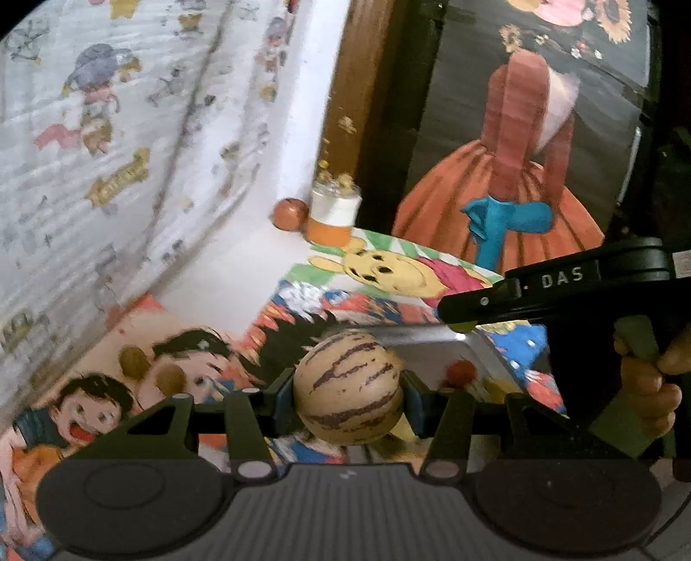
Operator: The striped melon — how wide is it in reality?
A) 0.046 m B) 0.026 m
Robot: A
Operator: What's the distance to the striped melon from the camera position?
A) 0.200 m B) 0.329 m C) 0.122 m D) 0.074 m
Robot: C
